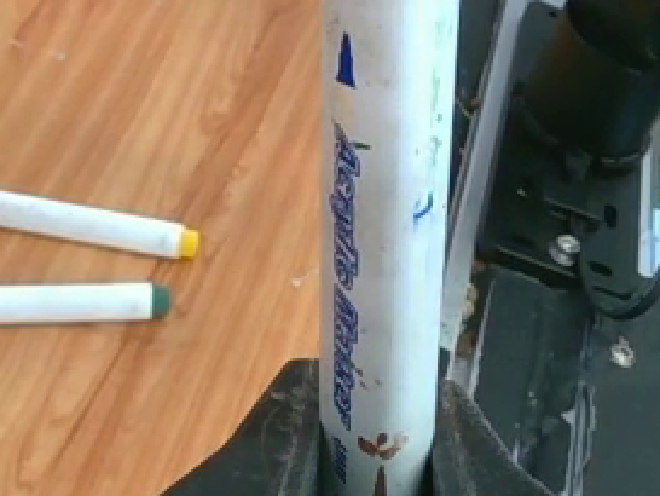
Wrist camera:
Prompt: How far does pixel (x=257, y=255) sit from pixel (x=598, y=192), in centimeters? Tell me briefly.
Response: Measured in 3D, the distance from pixel (x=598, y=192) to pixel (x=257, y=255) is 16.5 centimeters.

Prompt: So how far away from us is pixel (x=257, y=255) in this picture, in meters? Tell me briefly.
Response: Measured from the camera, pixel (x=257, y=255) is 0.400 meters away.

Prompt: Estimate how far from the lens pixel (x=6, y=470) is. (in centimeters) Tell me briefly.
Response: Pixel (x=6, y=470) has a depth from the camera of 31.7 centimeters.

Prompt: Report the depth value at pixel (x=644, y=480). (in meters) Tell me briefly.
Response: The camera is separated from pixel (x=644, y=480) by 0.371 meters.

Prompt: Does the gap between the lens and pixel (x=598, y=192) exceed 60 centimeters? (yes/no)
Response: no

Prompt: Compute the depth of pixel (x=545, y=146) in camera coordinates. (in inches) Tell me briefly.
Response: Looking through the camera, pixel (x=545, y=146) is about 18.6 inches away.

